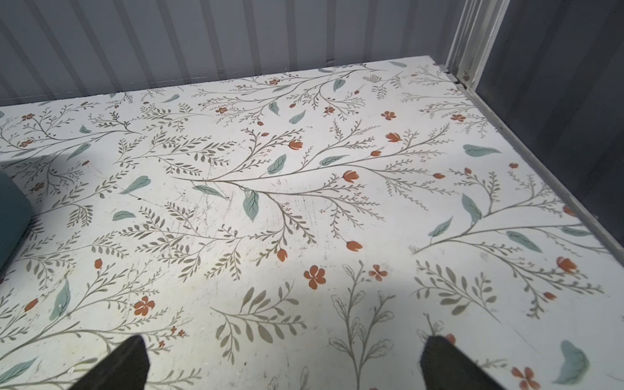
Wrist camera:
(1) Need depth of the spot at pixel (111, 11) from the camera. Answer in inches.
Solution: 13.7
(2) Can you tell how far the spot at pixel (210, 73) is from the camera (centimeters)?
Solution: 41.9
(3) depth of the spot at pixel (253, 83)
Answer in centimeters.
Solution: 41.3
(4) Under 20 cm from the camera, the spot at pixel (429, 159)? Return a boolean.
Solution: False
